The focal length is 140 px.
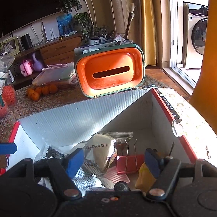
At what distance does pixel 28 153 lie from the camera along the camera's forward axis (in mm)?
265

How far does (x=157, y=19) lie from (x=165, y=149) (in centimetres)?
145.7

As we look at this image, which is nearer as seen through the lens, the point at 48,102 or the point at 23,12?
the point at 48,102

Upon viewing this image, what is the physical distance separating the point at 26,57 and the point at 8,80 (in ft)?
4.651

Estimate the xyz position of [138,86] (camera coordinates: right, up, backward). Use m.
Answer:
(0.093, 0.069, -0.442)

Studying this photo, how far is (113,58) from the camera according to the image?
1.203ft

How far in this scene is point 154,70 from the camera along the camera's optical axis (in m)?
1.541

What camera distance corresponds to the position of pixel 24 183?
2.17 inches

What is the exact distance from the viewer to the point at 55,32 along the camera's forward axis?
1684mm

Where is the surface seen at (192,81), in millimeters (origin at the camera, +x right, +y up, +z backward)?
(845, 287, -1276)

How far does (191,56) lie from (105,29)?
1.072 meters

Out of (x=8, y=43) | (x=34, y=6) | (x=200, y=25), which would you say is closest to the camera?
(x=200, y=25)

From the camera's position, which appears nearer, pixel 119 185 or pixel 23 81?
pixel 119 185

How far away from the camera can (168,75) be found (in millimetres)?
1439

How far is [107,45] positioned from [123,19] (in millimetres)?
1299

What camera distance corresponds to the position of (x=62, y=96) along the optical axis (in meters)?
0.499

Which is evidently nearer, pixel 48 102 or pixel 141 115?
pixel 141 115

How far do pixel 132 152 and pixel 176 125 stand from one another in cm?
12.2

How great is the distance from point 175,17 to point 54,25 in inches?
58.67

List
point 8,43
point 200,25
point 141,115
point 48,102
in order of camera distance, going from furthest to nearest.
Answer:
point 8,43 > point 200,25 > point 48,102 > point 141,115

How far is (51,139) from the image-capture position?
0.302 m

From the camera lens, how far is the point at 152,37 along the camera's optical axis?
4.492 ft

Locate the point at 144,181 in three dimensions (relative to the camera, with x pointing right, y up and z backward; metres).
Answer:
(0.054, -0.112, -0.199)
